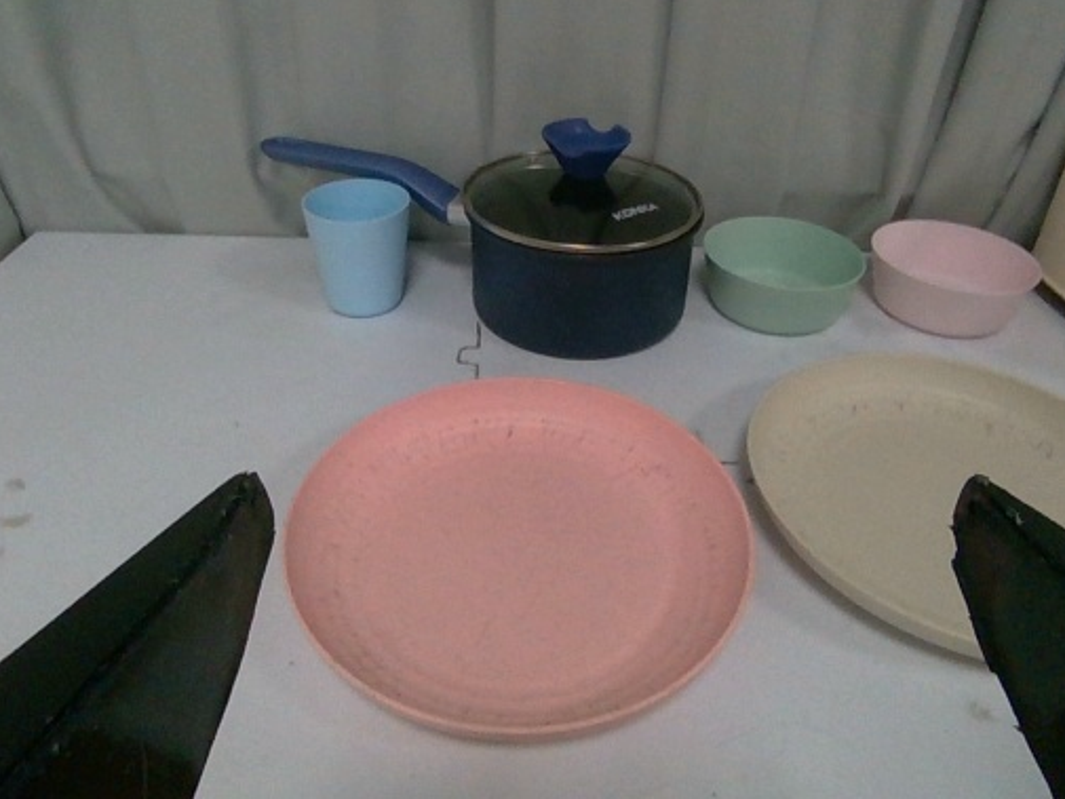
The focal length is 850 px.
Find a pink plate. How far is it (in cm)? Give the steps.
Location: (521, 551)
Edge pixels: (285, 558), (751, 558)
Size in the image = 751 - 285 = 466 px
Real size: about 21.8 cm
Depth = focal length * real size / size in the image = 850 * 21.8 / 466 = 39.8 cm
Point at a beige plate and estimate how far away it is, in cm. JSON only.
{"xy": [867, 445], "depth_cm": 50.0}
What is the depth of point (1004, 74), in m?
0.62
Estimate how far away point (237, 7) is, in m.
0.61
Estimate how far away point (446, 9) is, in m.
0.60
